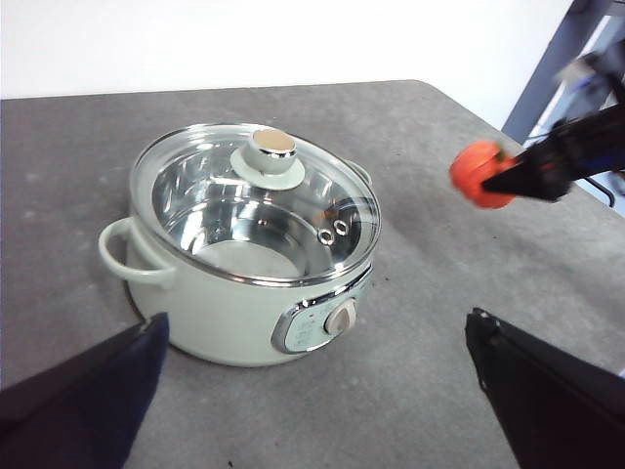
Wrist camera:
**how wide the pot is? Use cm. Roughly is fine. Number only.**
23

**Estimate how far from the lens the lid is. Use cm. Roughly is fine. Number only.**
53

